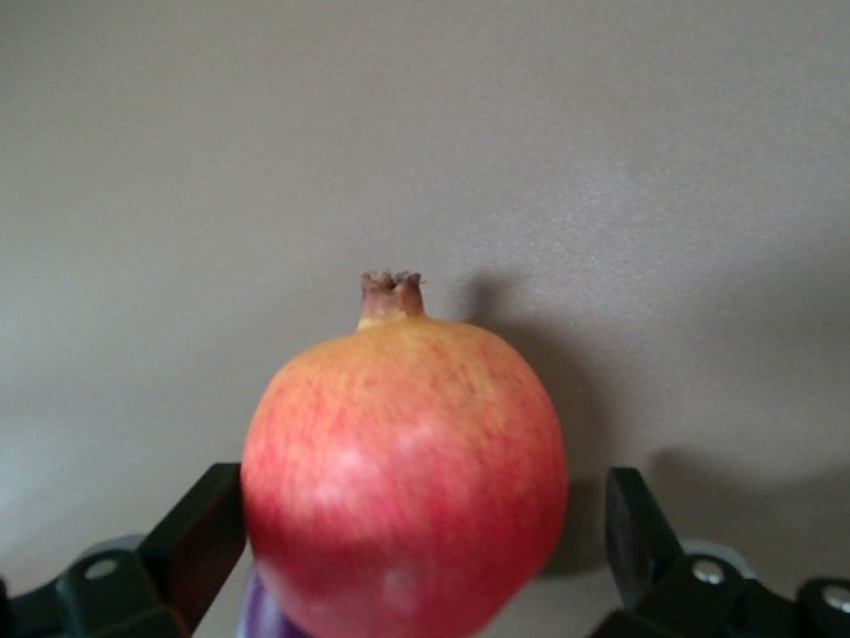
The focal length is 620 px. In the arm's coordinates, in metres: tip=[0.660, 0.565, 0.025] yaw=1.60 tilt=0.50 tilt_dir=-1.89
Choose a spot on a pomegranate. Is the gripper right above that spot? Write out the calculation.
Pomegranate: pixel (406, 466)
Spot straight below the gripper: (431, 481)
Offset right in the image ~ 0.019 m (as if seen from straight overhead; perspective puts the point's pixel left of the landing spot)
Offset up in the image ~ 0.017 m
Image right, in the arm's axes = (cos(yaw), sin(yaw)) = (cos(1.60), sin(1.60)) = (-0.029, 1.000)
Image up, in the arm's axes = (-sin(yaw), cos(yaw)) = (-1.000, -0.029)
Move = offset right * image right + offset up * image up = 0.019 * (-0.029, 1.000) + 0.017 * (-1.000, -0.029) = (-0.018, 0.019) m
Target = tip + move = (0.660, 0.565) + (-0.018, 0.019) = (0.642, 0.584) m
Distance to move = sqrt((-0.018)**2 + 0.019**2) = 0.026 m
Lined up (within 0.02 m)? 0.026 >= 0.02, so no
